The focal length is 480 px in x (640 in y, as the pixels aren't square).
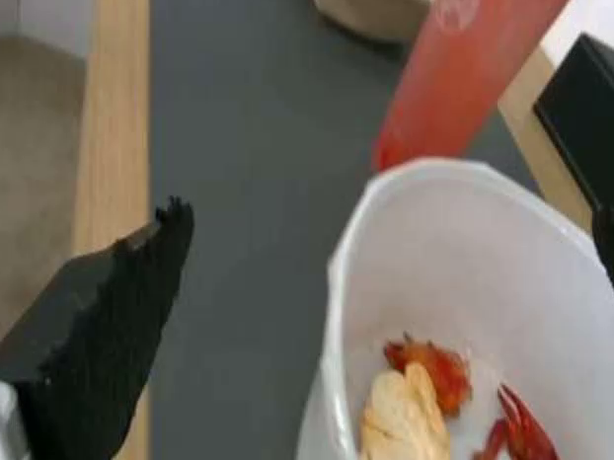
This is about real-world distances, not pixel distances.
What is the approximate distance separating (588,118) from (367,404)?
0.445m

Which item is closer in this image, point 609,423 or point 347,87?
point 609,423

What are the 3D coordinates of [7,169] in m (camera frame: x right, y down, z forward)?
(-0.648, -0.100, 1.107)

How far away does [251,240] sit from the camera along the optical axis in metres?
0.297

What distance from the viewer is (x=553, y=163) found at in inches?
21.44

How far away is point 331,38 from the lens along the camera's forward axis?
0.470 metres

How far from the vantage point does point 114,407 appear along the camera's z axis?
92 mm

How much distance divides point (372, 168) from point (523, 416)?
0.586 feet

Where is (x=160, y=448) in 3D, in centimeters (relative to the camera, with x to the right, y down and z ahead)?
(-6.3, 7.1, 21.7)

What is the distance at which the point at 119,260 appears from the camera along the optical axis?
96 millimetres

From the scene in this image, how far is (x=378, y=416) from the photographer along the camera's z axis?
0.250 metres

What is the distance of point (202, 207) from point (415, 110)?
0.514ft

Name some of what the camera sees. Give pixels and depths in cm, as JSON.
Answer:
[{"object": "scraps", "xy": [532, 450], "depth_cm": 28.1}]

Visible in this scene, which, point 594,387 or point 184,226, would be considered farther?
point 594,387

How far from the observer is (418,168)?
0.237 meters

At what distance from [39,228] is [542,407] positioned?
1.053 meters

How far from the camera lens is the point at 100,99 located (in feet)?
1.018

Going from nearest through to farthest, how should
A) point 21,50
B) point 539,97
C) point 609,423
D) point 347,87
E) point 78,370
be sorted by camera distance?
point 78,370
point 609,423
point 347,87
point 539,97
point 21,50
